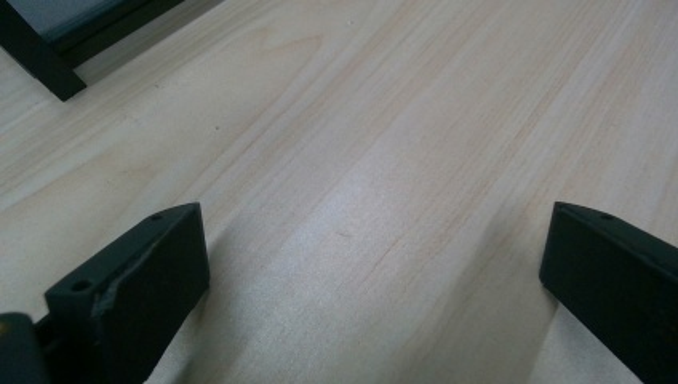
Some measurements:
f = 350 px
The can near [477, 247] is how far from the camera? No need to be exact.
This image doesn't seem to have a can in it.
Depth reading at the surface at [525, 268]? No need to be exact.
The camera is separated from the surface at [525, 268] by 12 cm.
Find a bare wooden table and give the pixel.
[384, 144]
